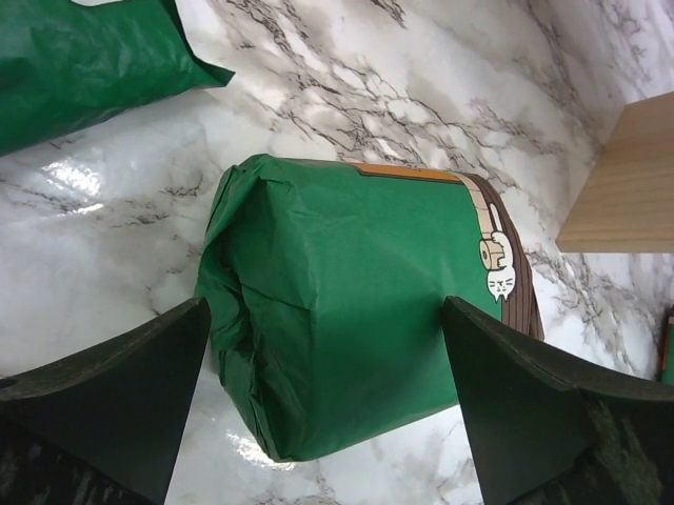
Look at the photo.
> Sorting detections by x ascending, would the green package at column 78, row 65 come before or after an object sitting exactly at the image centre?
before
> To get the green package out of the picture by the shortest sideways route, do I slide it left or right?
left
